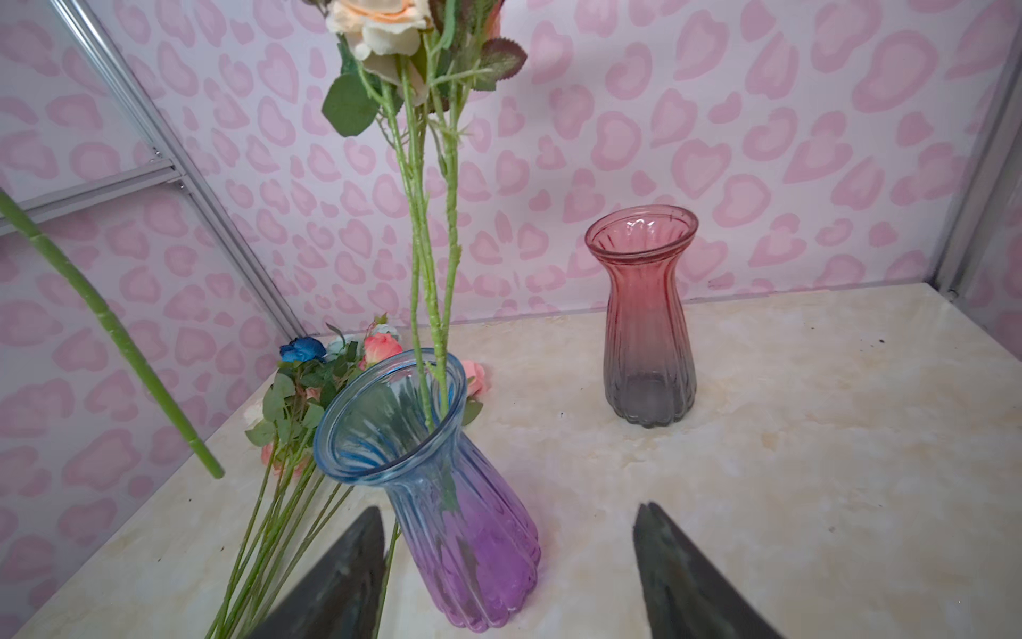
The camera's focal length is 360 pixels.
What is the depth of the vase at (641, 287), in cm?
37.3
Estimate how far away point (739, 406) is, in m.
0.407
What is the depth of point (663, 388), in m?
0.383
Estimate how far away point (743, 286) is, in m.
0.571
